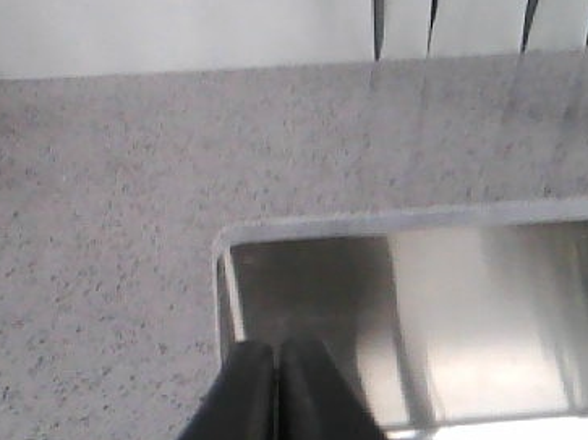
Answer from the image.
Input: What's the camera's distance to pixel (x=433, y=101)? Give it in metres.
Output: Approximately 0.541 meters.
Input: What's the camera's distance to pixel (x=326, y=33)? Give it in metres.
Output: It's about 0.568 meters away.
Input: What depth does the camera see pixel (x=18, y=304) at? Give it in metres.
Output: Somewhere near 0.399 meters.
